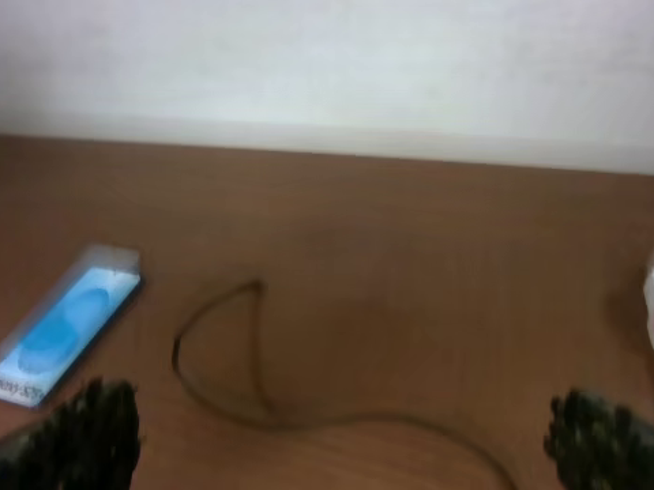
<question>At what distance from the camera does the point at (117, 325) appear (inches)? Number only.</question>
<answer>17.5</answer>
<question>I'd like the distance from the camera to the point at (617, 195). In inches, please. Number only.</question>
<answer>19.4</answer>
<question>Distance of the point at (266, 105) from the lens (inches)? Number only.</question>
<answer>24.4</answer>
